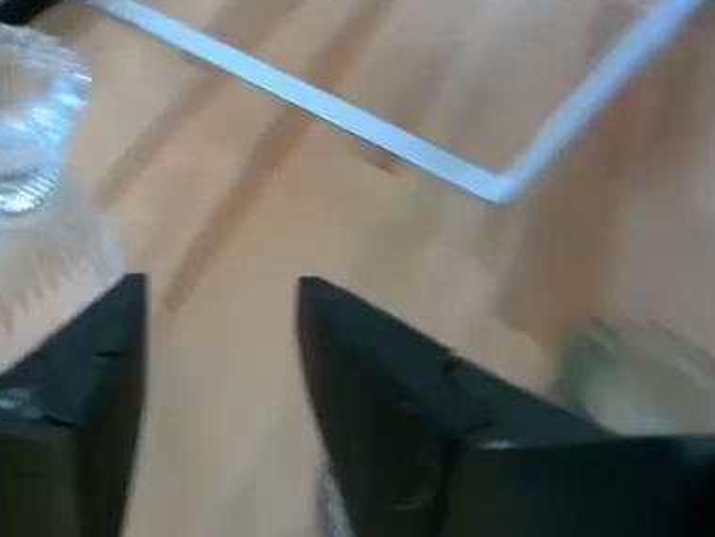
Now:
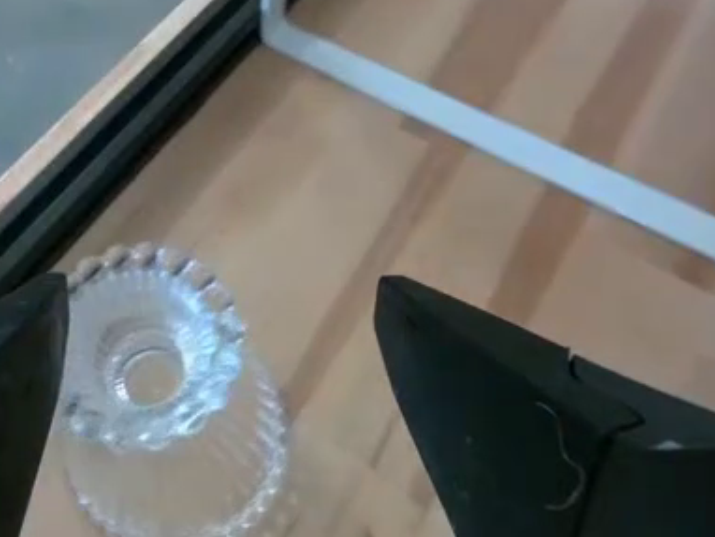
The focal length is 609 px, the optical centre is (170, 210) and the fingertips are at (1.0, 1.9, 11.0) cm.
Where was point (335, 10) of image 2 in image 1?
out of view
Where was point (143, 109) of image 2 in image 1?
out of view
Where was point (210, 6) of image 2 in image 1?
out of view
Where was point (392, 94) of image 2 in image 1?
[177, 38]
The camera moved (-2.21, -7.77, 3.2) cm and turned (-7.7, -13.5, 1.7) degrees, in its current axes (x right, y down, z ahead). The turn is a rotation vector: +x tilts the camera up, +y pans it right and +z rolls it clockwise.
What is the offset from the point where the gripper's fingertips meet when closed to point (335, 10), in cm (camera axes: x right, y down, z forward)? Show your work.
In image 1: out of view, so can't triangulate
Depth ≈ 27.1 cm
Right of the camera = (x - centre x) × depth / focal length = (335 - 170) × 27.1 / 609 = 7.3 cm
Down from the camera = (y - centre y) × depth / focal length = (10 - 210) × 27.1 / 609 = -8.9 cm
From the fingertips = (right, down, depth) - fingertips = (7.3, -8.9, 27.1) - (1.0, 1.9, 11.0) = (6.3, -10.8, 16.1) cm
Between the fingers? no
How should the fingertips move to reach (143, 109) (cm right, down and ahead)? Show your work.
In image 1: out of view, so can't triangulate
Depth ≈ 23.6 cm
Right of the camera = (x - centre x) × depth / focal length = (143 - 170) × 23.6 / 609 = -1.0 cm
Down from the camera = (y - centre y) × depth / focal length = (109 - 210) × 23.6 / 609 = -3.9 cm
From the fingertips = (right, down, depth) - fingertips = (-1.0, -3.9, 23.6) - (1.0, 1.9, 11.0) = (-2.0, -5.8, 12.6) cm
Between the fingers? no
